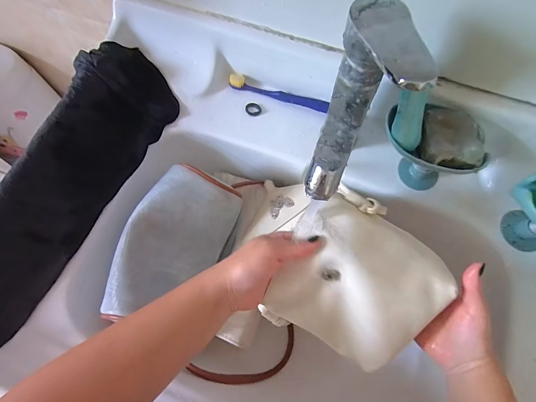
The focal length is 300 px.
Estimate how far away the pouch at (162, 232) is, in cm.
36.6
